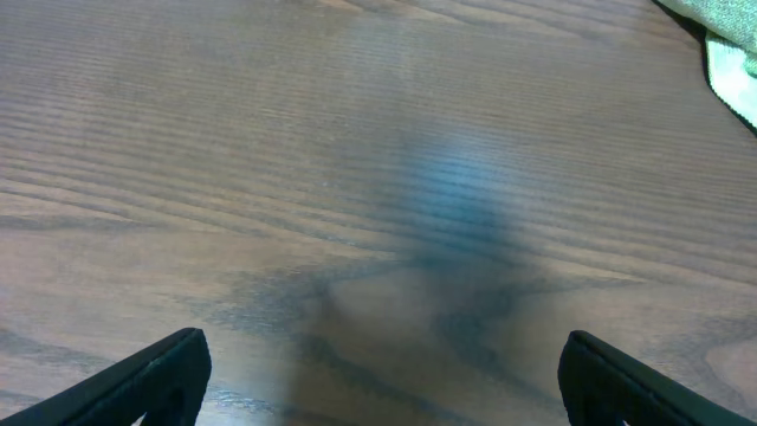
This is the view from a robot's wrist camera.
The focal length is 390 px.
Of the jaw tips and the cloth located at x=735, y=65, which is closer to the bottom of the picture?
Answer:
the jaw tips
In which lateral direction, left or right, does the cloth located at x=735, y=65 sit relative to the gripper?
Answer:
right
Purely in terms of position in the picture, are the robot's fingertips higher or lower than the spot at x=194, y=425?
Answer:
higher
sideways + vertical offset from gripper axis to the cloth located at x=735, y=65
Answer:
right 24.7cm; up 4.8cm
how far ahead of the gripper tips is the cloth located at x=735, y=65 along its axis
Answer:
21.5cm
